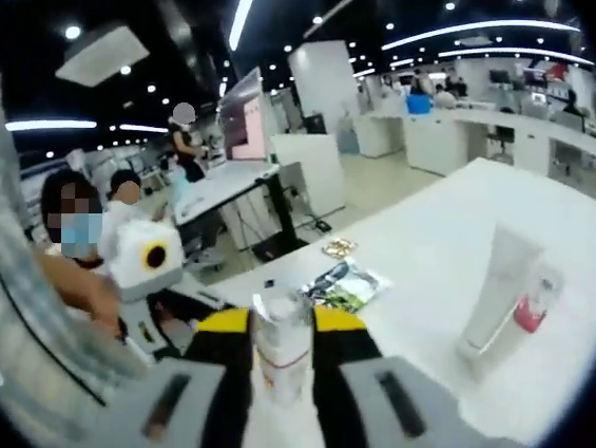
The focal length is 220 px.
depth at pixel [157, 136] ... 431.1 centimeters
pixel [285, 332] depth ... 9.7 centimeters
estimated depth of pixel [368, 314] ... 31.3 centimeters
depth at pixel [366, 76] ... 439.2 centimeters
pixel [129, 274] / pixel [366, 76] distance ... 591.1 centimeters
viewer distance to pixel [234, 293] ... 43.1 centimeters
